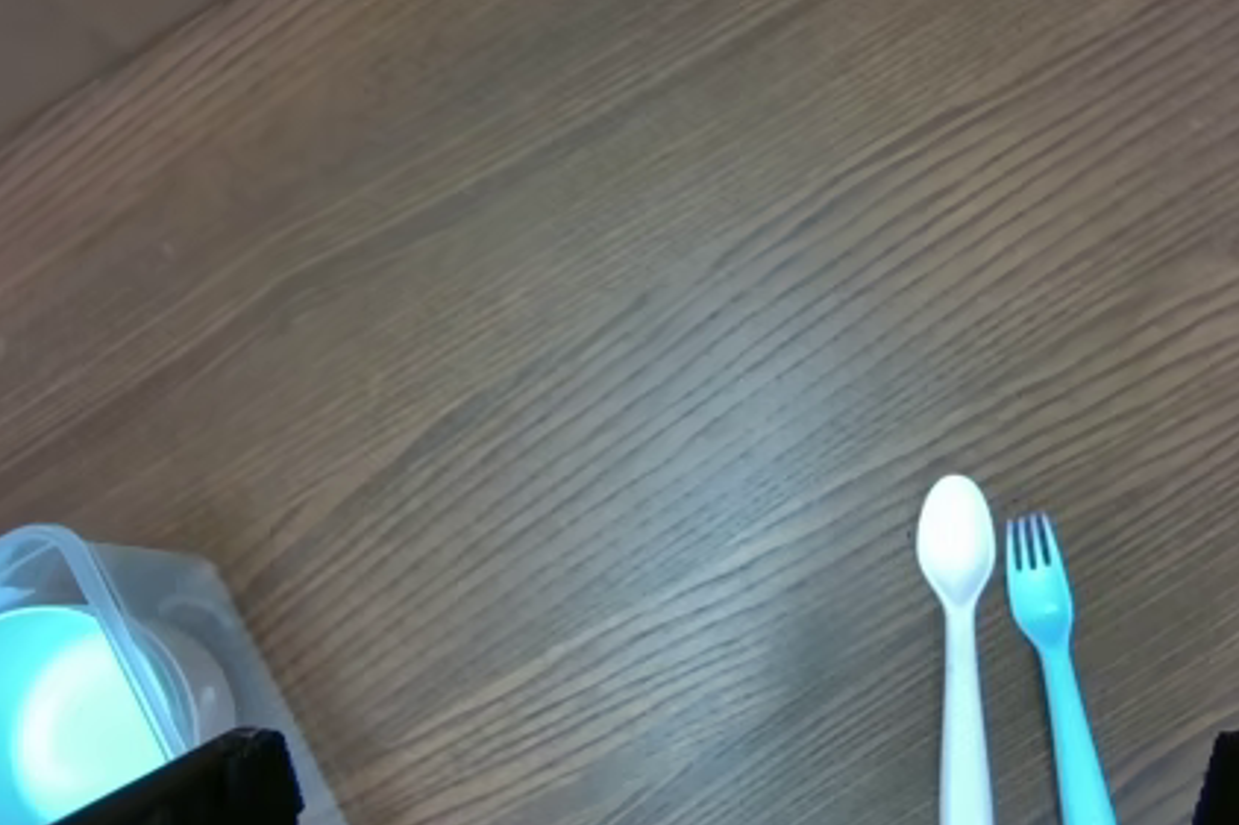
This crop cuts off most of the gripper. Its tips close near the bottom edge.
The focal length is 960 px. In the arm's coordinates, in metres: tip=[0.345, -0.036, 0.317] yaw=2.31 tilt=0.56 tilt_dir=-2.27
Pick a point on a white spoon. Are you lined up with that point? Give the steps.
White spoon: at (958, 527)
Spot straight below the gripper: (791, 608)
Offset right in the picture ≈ 0.071 m
Offset up in the picture ≈ 0.035 m
Picture right, in the arm's axes = (cos(yaw), sin(yaw)) = (cos(2.31), sin(2.31)) = (-0.674, 0.739)
Picture up, in the arm's axes = (-sin(yaw), cos(yaw)) = (-0.739, -0.674)
Move = offset right * picture right + offset up * picture up = 0.071 * (-0.674, 0.739) + 0.035 * (-0.739, -0.674) = (-0.074, 0.029) m
Target = tip + move = (0.345, -0.036) + (-0.074, 0.029) = (0.271, -0.007) m
Length of the move = sqrt((-0.074)^2 + 0.029^2) = 0.079 m
Lined up (within 0.02 m)? 0.079 >= 0.02, so no
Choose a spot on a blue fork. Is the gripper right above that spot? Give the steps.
Blue fork: at (1037, 571)
Spot straight below the gripper: (791, 608)
Offset right in the picture ≈ 0.105 m
Offset up in the picture ≈ 0.017 m
Picture right, in the arm's axes = (cos(yaw), sin(yaw)) = (cos(2.31), sin(2.31)) = (-0.674, 0.739)
Picture up, in the arm's axes = (-sin(yaw), cos(yaw)) = (-0.739, -0.674)
Move = offset right * picture right + offset up * picture up = 0.105 * (-0.674, 0.739) + 0.017 * (-0.739, -0.674) = (-0.083, 0.066) m
Target = tip + move = (0.345, -0.036) + (-0.083, 0.066) = (0.262, 0.030) m
Length of the move = sqrt((-0.083)^2 + 0.066^2) = 0.106 m
Lined up (within 0.02 m)? 0.106 >= 0.02, so no
